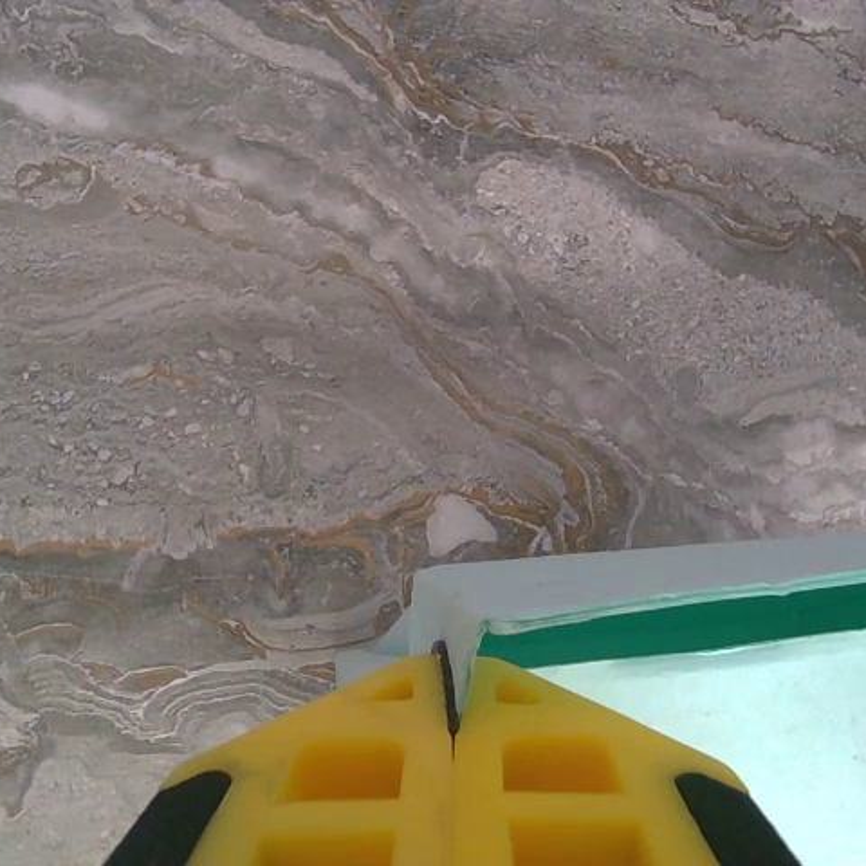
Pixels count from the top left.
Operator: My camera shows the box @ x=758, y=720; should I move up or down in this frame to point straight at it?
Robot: Move down in the image.
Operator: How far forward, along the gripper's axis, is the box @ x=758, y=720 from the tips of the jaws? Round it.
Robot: The box @ x=758, y=720 is 1 inch ahead.
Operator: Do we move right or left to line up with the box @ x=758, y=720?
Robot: Right, that's it.
